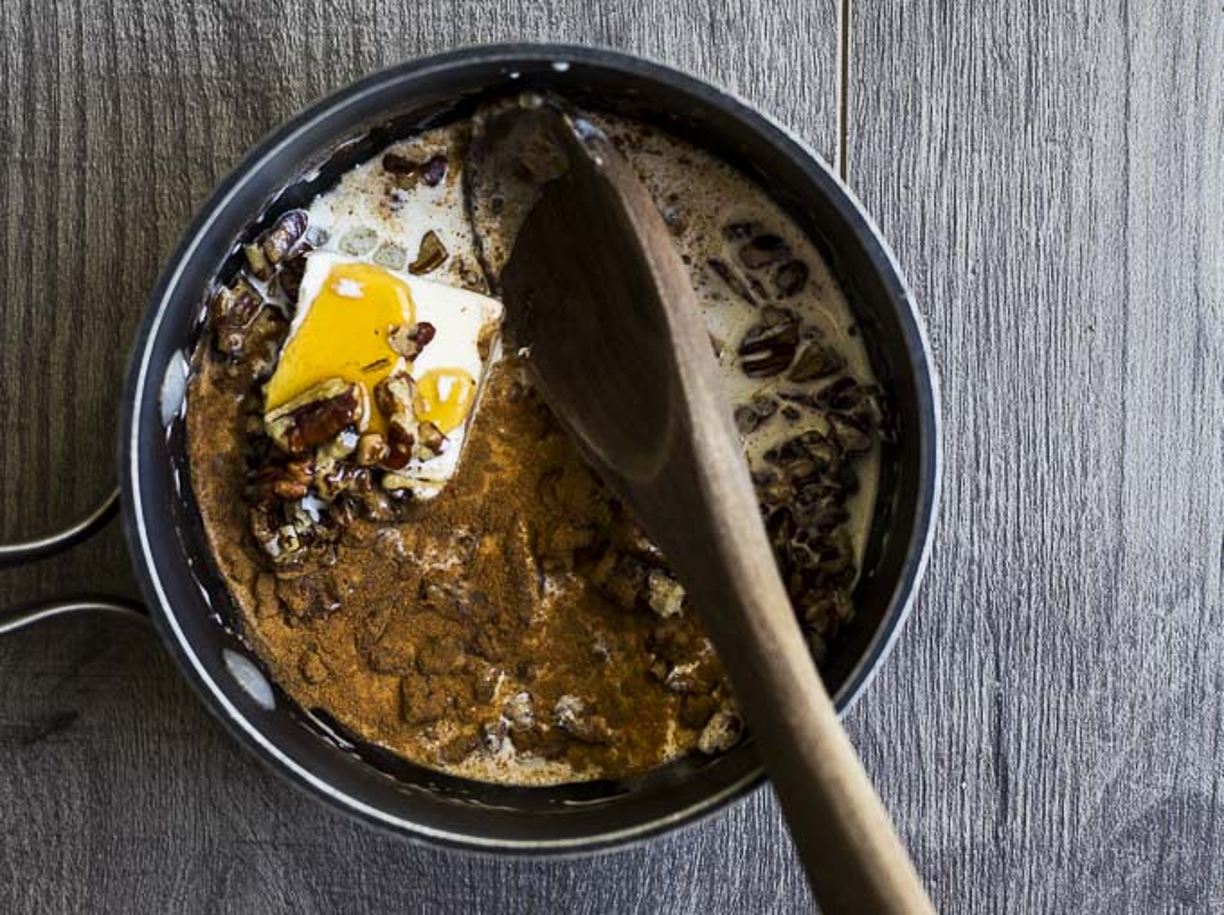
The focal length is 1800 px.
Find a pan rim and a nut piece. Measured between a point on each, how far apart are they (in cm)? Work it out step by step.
Pan rim: pixel (378, 87), depth ≈ 35.3 cm
Nut piece: pixel (315, 415), depth ≈ 37.5 cm
Difference in the image plane ≈ 6.6 cm
Depth difference = 37.5 − 35.3 = 2.2 cm
Total distance = √(difference in the image plane² + depth difference²) = √(6.6² + 2.2²) = 7.0 cm
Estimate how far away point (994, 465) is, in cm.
39.6
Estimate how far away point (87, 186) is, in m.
0.391
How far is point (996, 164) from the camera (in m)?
0.396
